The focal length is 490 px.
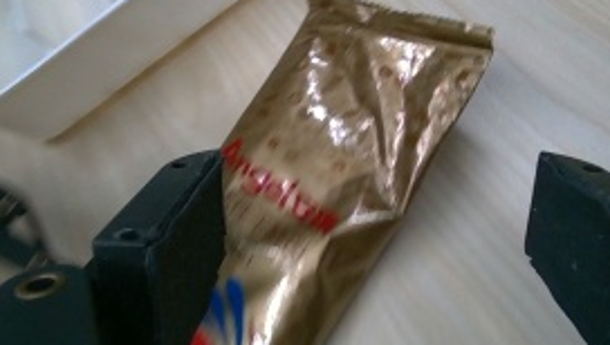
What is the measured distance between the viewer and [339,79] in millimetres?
199

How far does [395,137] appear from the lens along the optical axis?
18.2 cm

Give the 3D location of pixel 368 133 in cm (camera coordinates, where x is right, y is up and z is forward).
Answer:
(2.5, 1.5, 18.8)

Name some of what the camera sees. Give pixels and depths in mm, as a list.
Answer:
- packet (359, 122): 191 mm

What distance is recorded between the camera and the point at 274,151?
7.81 inches

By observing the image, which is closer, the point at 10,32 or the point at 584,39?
the point at 584,39

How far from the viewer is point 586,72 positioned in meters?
0.191

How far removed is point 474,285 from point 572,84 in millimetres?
91

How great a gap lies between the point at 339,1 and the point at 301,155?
7.1cm

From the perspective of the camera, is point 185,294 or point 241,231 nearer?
point 185,294

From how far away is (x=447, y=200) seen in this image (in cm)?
19.3

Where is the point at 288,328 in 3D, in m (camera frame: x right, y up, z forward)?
(-0.006, -0.056, 0.179)

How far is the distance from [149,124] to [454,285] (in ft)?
0.581

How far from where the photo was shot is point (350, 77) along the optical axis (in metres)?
0.197

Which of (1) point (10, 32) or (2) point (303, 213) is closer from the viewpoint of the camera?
(2) point (303, 213)

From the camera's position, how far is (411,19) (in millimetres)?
188

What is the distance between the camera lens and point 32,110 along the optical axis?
25.4 centimetres

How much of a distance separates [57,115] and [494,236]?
22.8 cm
